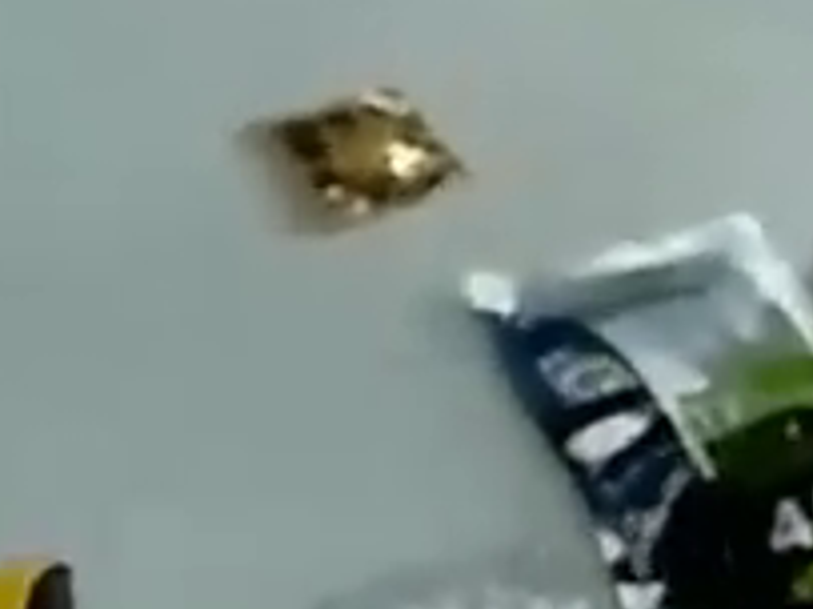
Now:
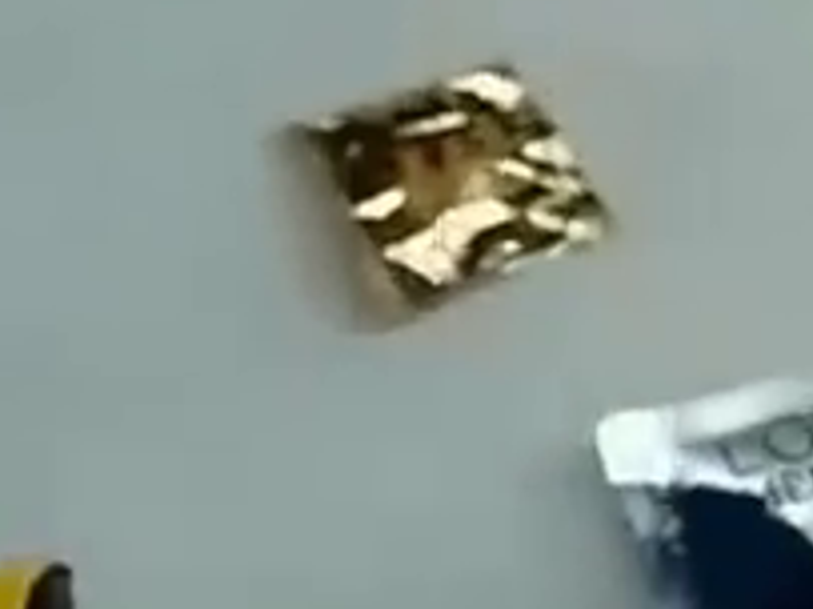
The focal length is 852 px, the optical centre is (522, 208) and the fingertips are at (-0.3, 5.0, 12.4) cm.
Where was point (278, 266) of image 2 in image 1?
[249, 201]
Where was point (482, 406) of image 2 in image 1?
[393, 276]
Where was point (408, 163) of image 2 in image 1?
[332, 144]
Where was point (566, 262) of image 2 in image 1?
[442, 196]
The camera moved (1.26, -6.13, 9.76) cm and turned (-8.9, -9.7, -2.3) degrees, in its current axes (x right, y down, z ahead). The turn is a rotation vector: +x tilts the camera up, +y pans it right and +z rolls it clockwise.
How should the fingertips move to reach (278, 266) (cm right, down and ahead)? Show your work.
In image 1: (249, 201)
Lens distortion: small
Without the rotation = (249, 201) rotated by (8.9, 9.7, 2.3) degrees = (402, 62)
Shift in y = 62 − 266 = -204 px
Pixels from centre = 62 − 208 = -146 px
Depth = (focal length × move down − pixels from centre × move ahead) ÷ shift = (852 × (-6.13) − (-146) × 9.76) ÷ (-204) = (-5222.76 − (-1424.96)) ÷ (-204) = -3797.8 ÷ (-204) = 18.6 cm
Right of the camera ≈ -5.5 cm
Down from the camera ≈ 1.3 cm
From the fingertips = (right, down, depth) − fingertips = (-5.5, 1.3, 18.6) − (-0.3, 5.0, 12.4) = (-5.2, -3.7, 6.2) cm
Between the fingers? no
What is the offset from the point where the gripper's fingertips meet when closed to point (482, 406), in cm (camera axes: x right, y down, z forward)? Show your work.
In image 1: (393, 276)
Lens distortion: small
Without the rotation = (393, 276) rotated by (8.9, 9.7, 2.3) degrees = (539, 141)
Shift in y = 141 − 406 = -265 px
Pixels from centre = 141 − 208 = -67 px
Depth = (focal length × move down − pixels from centre × move ahead) ÷ shift = (852 × (-6.13) − (-67) × 9.76) ÷ (-265) = (-5222.76 − (-653.92)) ÷ (-265) = -4568.84 ÷ (-265) = 17.2 cm
Right of the camera = (x − centre x) × depth ÷ focal length = (482 − 522) × 17.2 ÷ 852 = -0.8 cm
Down from the camera = (y − centre y) × depth ÷ focal length = (406 − 208) × 17.2 ÷ 852 = 4.0 cm
From the fingertips = (right, down, depth) − fingertips = (-0.8, 4.0, 17.2) − (-0.3, 5.0, 12.4) = (-0.5, -1.0, 4.8) cm
Between the fingers? no
